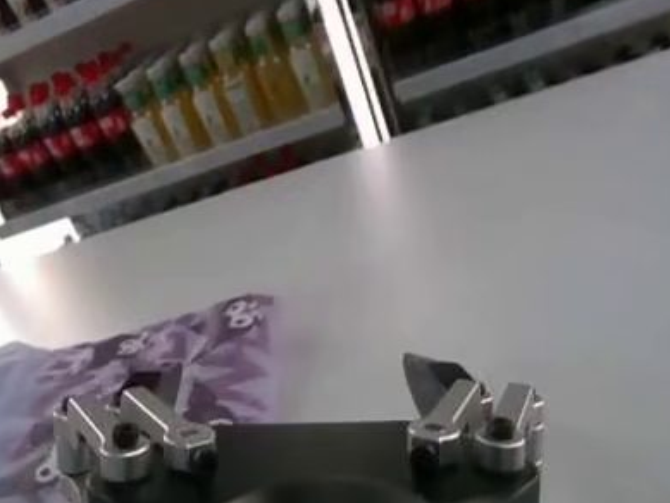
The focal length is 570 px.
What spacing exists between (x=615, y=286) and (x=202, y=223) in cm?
40.0

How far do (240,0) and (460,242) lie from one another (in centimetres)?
117.9

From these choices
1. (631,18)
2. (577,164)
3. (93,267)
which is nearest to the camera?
(577,164)

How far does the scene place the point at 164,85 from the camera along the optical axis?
114.5 cm

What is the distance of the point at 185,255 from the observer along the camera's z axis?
0.525 meters

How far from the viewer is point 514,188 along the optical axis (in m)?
0.425

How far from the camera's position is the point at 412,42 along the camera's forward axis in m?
1.074

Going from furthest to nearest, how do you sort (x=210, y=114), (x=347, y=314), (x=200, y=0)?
(x=200, y=0) → (x=210, y=114) → (x=347, y=314)

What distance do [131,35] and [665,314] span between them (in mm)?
1420

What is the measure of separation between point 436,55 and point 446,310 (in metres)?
0.861

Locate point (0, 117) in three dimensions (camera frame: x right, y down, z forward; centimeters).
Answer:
(-77.0, -30.8, 124.1)

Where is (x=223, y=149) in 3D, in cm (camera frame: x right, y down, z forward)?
(-23.3, -21.1, 116.0)

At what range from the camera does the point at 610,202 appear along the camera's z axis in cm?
37.0

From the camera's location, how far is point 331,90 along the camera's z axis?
1.105 metres

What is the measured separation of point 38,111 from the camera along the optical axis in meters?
1.196

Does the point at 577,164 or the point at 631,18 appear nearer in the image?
the point at 577,164

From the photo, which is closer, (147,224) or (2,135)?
(147,224)

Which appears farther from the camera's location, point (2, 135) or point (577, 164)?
point (2, 135)

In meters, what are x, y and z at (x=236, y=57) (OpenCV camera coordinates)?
(-0.198, -0.386, 1.123)

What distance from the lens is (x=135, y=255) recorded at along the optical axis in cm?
57.0

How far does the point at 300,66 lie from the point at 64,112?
52.4cm

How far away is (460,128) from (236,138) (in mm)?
711

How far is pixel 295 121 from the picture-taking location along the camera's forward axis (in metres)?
1.121
